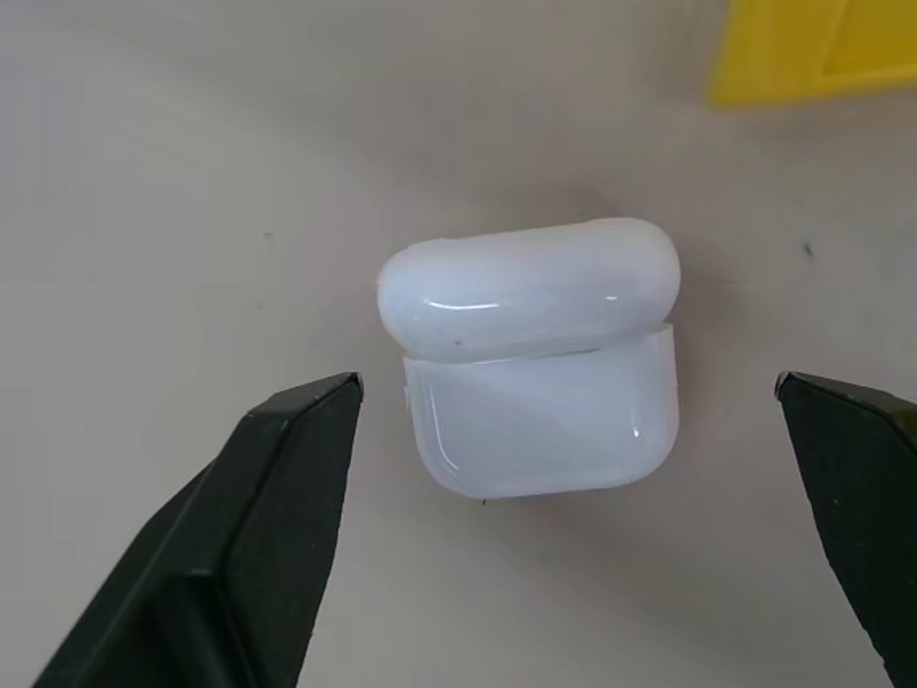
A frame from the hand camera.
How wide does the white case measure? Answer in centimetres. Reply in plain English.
The physical width of the white case comes out to 4.8 cm.

